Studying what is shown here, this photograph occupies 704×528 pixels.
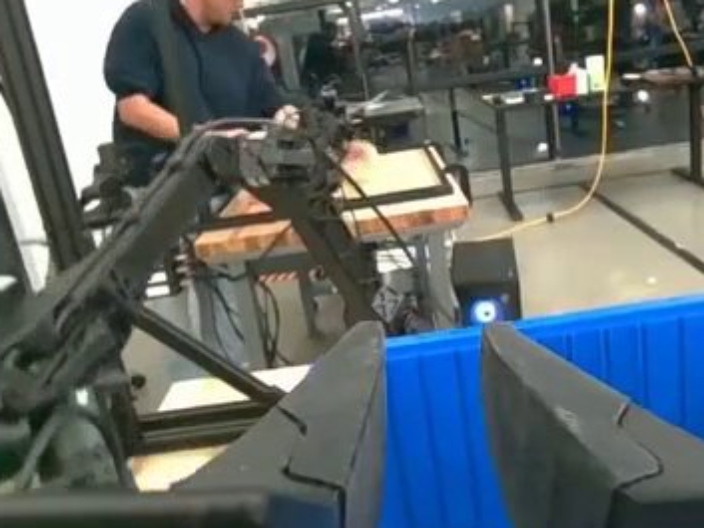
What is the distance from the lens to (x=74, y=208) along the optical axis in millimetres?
744

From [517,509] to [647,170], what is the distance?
5.219 metres

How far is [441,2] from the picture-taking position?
474.4 centimetres

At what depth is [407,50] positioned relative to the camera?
15.869 feet

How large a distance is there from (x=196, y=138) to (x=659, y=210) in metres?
3.970

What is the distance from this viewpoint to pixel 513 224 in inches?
162.94

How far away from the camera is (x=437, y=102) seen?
4.866m

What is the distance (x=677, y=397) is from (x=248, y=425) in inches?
20.22

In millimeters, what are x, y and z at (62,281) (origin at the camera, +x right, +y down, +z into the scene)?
(-214, 13, 492)

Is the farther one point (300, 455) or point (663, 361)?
point (663, 361)

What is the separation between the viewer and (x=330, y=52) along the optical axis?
4.836m

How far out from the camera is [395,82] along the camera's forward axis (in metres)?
4.883

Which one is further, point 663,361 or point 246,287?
point 246,287

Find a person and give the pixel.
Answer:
(198, 50)

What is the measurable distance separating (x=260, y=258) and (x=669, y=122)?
4.027 m

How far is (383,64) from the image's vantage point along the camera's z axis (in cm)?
487.5

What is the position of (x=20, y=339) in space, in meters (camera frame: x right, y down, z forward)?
(-0.229, 0.052, 0.462)

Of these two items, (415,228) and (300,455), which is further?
(415,228)
